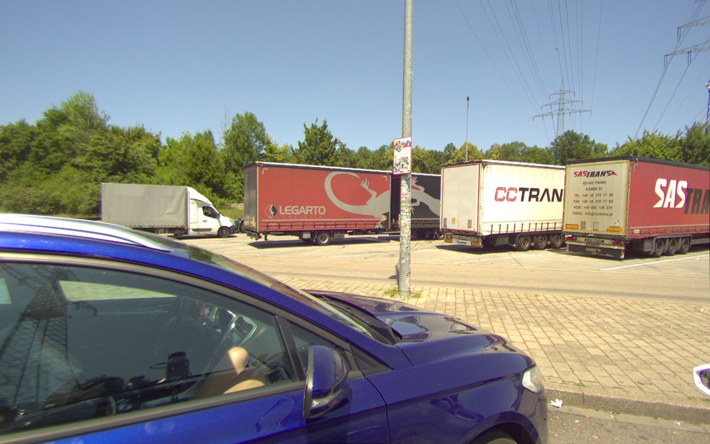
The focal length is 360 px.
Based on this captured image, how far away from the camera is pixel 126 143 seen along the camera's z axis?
36487mm

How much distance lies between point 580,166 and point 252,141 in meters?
33.7

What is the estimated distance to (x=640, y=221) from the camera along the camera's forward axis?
1500 cm

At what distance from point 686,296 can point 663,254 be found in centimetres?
1091

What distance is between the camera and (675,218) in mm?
16647

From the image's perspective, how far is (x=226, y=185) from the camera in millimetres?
41108

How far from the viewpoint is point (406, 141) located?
640 cm

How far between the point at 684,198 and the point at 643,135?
26548mm

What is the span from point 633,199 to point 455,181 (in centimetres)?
696

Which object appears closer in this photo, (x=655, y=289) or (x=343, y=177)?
(x=655, y=289)

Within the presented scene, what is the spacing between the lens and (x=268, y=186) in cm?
1754

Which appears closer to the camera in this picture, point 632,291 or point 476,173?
point 632,291

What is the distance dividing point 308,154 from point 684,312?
135 ft

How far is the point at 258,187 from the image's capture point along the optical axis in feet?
56.8

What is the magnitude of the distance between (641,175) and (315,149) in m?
33.6

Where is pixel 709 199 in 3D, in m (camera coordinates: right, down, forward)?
(18.02, -1.22, 18.63)

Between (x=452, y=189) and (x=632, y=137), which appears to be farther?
(x=632, y=137)

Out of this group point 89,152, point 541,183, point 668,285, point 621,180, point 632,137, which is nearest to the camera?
point 668,285

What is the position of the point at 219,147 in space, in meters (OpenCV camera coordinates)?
(-17.44, -9.38, 46.07)

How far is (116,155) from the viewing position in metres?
35.7

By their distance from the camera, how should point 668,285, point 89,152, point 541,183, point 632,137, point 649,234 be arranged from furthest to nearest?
point 632,137 → point 89,152 → point 541,183 → point 649,234 → point 668,285

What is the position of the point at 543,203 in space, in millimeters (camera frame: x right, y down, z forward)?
(9237, -1024, 18110)

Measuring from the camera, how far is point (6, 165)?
36.9 m
